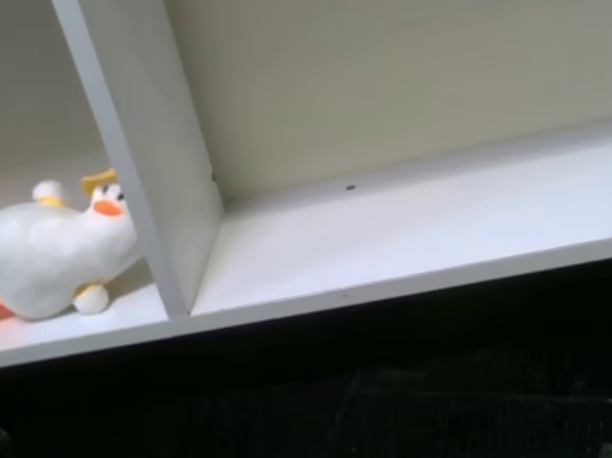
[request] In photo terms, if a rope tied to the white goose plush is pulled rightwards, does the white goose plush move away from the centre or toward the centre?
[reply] toward the centre
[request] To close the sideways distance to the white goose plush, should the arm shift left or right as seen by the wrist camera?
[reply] left
